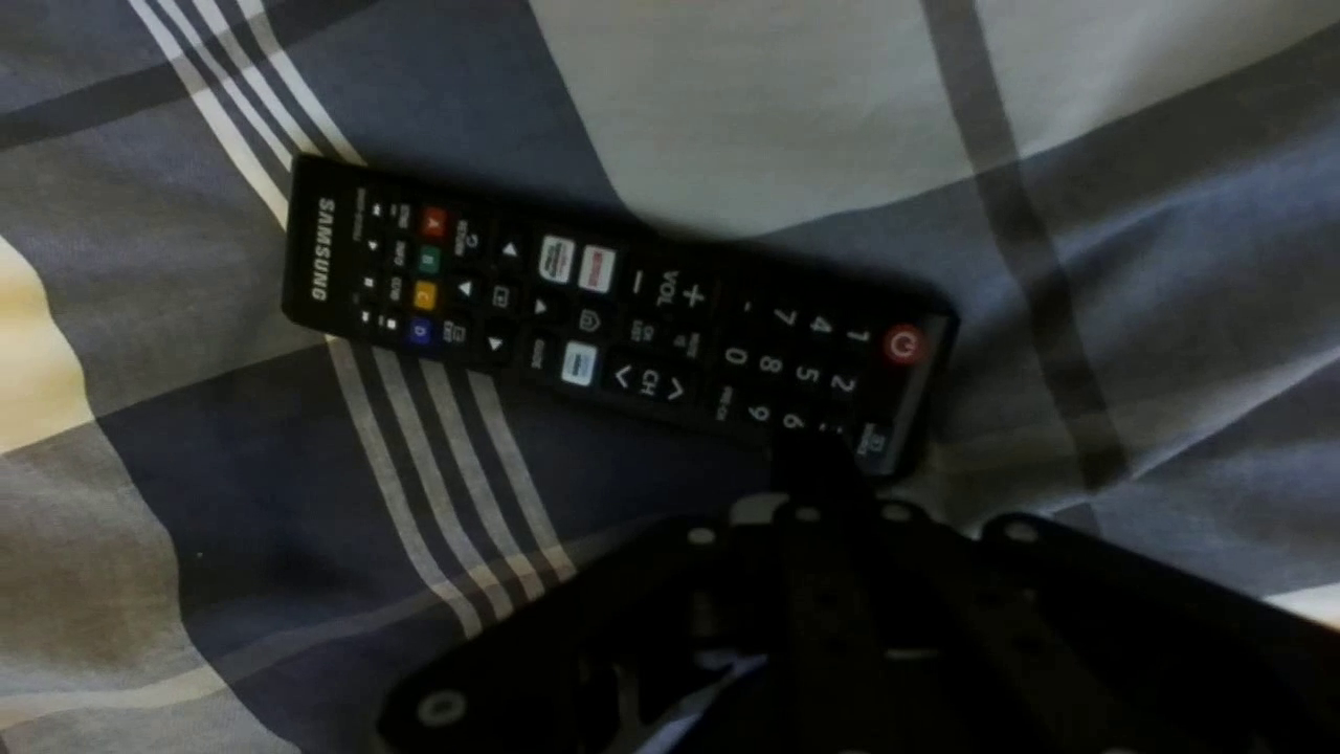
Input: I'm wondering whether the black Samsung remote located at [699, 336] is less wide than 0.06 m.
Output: yes
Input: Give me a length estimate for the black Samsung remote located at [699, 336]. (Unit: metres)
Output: 0.161
